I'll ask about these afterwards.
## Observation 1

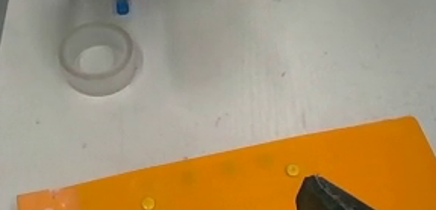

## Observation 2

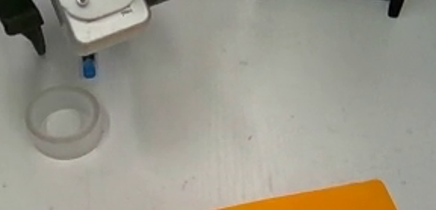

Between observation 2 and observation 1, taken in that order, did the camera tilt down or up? Down
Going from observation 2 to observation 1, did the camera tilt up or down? Down
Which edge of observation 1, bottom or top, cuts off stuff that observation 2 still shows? Top
